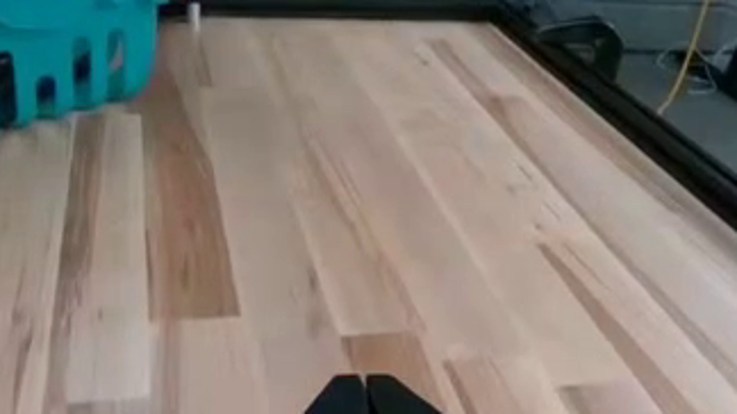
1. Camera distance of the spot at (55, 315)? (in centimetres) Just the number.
33
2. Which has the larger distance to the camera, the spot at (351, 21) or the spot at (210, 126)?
spot at (351, 21)
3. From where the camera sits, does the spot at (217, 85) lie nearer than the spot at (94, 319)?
no
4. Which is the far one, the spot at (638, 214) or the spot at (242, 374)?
spot at (638, 214)
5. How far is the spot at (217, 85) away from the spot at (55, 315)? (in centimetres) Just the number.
29
